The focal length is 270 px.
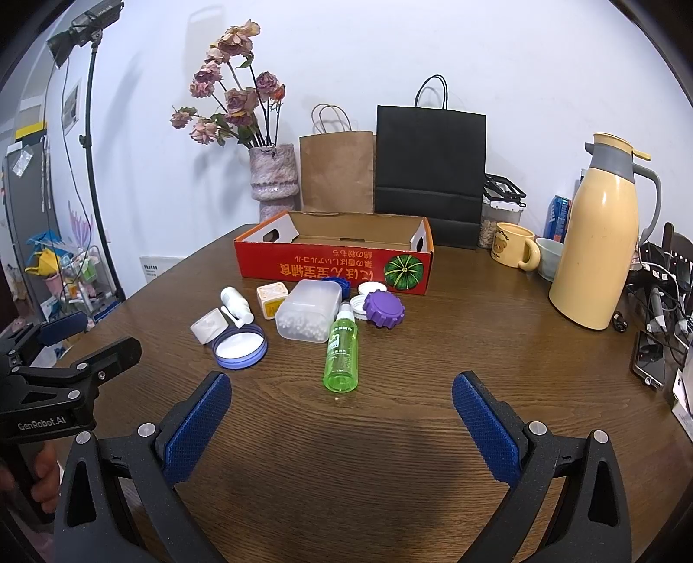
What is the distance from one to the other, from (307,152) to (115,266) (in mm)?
1421

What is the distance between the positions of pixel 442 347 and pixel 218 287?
1.214 ft

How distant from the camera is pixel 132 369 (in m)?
0.249

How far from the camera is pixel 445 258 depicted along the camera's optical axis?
1.709 ft

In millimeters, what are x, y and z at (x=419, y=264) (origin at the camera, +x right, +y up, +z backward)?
(109, 42, -367)

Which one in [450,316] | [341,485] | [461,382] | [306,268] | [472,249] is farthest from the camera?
[472,249]

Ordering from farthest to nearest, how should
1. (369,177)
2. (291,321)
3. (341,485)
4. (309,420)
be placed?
(369,177) > (291,321) > (309,420) > (341,485)

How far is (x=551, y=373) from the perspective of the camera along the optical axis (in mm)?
233

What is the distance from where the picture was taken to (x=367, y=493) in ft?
0.505

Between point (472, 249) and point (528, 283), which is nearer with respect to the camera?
point (528, 283)

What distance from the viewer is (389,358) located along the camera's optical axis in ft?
0.921

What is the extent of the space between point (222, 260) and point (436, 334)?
460mm

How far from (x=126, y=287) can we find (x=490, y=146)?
186.7 centimetres

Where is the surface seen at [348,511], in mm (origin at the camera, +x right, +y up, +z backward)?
(4, -154, -142)

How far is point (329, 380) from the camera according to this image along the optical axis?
232mm

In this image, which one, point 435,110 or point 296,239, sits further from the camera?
point 296,239

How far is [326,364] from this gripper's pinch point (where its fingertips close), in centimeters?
11.7

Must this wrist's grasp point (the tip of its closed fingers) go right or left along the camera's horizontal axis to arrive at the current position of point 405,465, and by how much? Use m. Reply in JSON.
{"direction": "right", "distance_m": 0.047}

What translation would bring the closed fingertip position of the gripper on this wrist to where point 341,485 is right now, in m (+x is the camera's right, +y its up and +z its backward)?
(-0.003, -0.106, -0.031)

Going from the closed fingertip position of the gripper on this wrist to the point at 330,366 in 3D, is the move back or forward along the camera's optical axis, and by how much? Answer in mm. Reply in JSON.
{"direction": "forward", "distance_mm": 106}

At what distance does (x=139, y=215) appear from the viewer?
929 mm

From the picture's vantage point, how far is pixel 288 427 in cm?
20.6

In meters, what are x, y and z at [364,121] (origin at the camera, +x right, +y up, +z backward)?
(0.057, 0.448, -0.586)

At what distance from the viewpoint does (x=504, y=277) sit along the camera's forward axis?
44.3cm

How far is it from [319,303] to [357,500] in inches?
8.24

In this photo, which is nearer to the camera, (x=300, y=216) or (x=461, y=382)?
(x=461, y=382)

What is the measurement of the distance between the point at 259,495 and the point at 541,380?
30.2 cm
